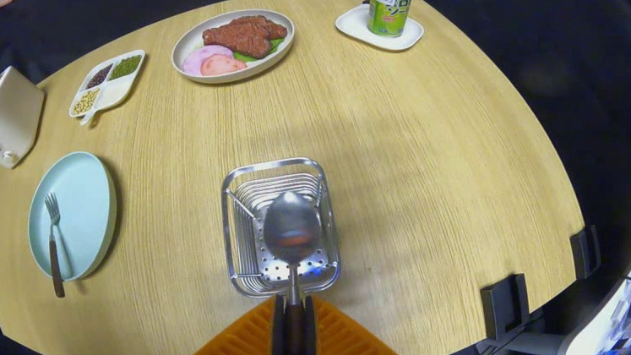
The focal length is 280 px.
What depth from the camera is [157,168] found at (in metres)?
0.320

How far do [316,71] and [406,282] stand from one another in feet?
1.095

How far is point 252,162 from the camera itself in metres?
0.317

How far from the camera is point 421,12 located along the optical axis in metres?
0.448

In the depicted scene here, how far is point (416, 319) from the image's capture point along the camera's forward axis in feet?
0.804

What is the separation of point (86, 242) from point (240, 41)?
0.408 metres

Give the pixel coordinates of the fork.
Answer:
(53, 245)

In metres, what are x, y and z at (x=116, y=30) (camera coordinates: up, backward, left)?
(0.468, -0.497, 0.524)

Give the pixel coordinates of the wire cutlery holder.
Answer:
(246, 188)

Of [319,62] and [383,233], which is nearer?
[383,233]

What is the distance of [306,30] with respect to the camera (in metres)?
0.416

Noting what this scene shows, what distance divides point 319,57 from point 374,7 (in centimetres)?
13.4

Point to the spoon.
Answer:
(292, 226)

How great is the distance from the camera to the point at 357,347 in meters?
0.088

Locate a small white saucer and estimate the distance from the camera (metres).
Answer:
(360, 25), 0.412 metres

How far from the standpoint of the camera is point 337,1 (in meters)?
0.464

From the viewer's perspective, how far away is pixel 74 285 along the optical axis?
0.254 meters

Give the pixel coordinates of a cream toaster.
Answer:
[5,116]

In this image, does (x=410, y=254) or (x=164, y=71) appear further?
(x=164, y=71)

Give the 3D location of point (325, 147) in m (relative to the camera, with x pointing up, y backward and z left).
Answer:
(0.040, -0.323, -0.012)

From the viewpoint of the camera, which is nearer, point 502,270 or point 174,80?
point 502,270

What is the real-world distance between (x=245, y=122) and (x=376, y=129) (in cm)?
16.5

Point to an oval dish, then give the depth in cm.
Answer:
(233,45), 37.5 cm
